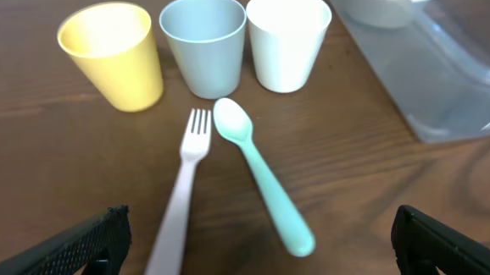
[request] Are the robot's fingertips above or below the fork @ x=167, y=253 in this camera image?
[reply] above
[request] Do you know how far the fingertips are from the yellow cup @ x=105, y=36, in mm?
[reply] 252 mm
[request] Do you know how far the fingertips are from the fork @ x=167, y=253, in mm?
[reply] 137 mm
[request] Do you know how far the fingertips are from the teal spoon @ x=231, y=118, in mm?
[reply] 181 mm
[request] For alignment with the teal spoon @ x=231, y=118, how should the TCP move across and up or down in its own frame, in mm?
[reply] 25 mm left, then 43 mm down
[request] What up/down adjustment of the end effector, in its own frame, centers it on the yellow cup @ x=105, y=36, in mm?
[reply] 31 mm up
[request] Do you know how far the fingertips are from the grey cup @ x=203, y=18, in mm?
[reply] 238 mm
